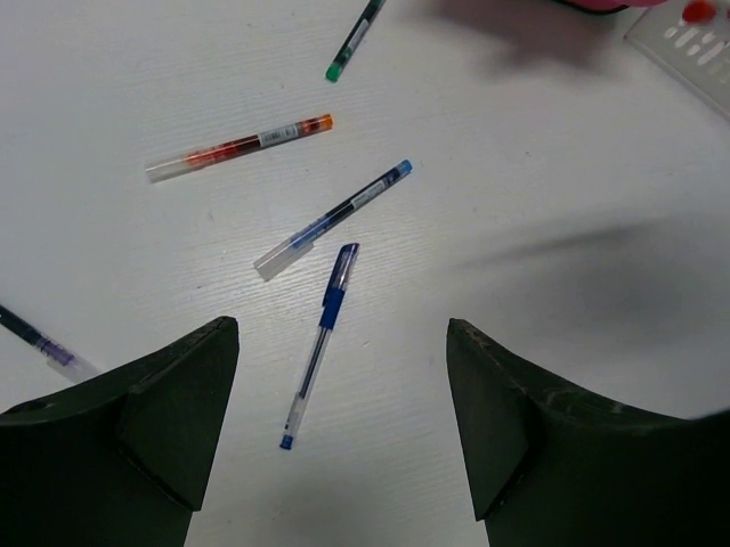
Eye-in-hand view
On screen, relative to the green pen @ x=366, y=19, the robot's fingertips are lower.
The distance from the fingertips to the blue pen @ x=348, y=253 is 0.180 m.
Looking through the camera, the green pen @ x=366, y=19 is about 0.366 m away.
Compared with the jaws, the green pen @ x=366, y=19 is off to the right.
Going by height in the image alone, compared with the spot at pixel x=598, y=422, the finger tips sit higher.
